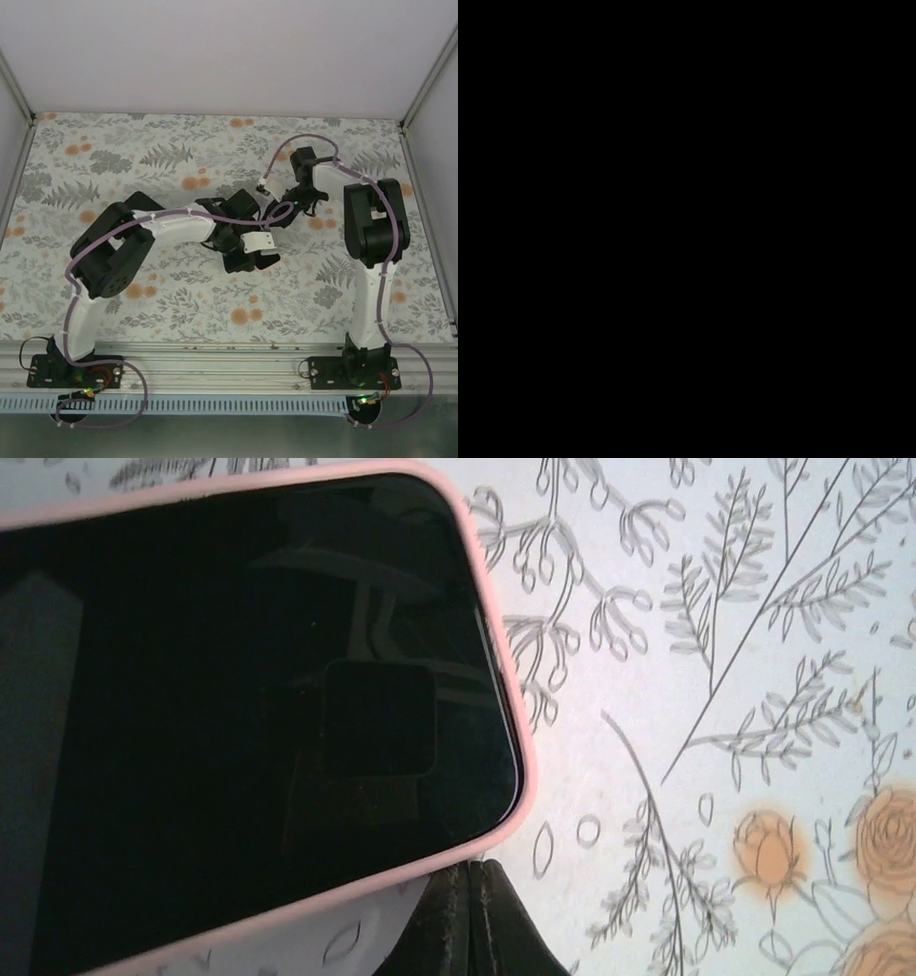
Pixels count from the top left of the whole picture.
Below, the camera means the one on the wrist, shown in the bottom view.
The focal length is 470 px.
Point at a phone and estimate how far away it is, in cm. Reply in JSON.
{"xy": [238, 706], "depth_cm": 7.9}
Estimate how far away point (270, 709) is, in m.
0.080
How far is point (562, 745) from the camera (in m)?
0.103
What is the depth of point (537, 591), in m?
0.102
